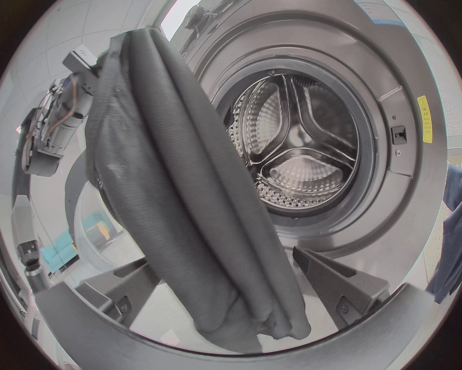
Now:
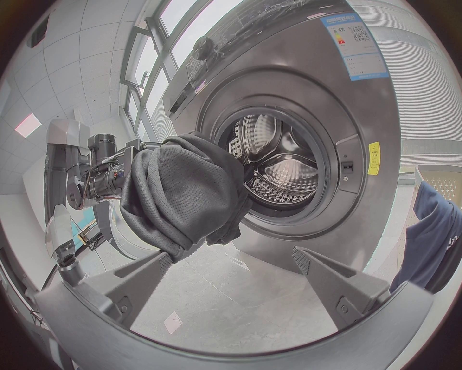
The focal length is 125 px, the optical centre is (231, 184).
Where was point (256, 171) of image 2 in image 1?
[260, 174]
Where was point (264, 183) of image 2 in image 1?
[269, 187]
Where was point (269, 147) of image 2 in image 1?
[275, 143]
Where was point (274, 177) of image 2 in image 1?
[281, 181]
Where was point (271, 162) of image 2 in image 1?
[277, 162]
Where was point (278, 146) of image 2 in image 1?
[285, 141]
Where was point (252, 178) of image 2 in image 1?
[256, 182]
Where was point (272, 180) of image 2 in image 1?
[279, 184]
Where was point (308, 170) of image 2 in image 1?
[322, 168]
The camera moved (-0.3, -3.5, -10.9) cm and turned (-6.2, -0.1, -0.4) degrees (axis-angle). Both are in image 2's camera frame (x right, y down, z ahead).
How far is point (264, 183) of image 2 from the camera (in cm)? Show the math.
Match in image 1: (269, 187)
Lens distortion: small
Corrected for the turn = (269, 187) rotated by (6.2, 0.1, 0.4) degrees = (269, 174)
Disparity in y = 174 - 183 = -9 px, too small to triangulate
Estimated depth ≈ 64.3 cm
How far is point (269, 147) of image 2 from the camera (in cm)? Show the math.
Match in image 1: (275, 143)
Lens distortion: small
Corrected for the turn = (275, 143) rotated by (6.2, 0.1, 0.4) degrees = (277, 128)
Disparity in y = 128 - 147 = -19 px
Pixels from centre = 128 - 184 = -56 px
Depth = (focal length · move down - pixels from centre · move ahead) / disparity = (125 · (-3.5) - (-56) · (-10.9)) / (-19) = (-437.5 - 610.4) / (-19) = -1047.9 / (-19) = 55.2 cm
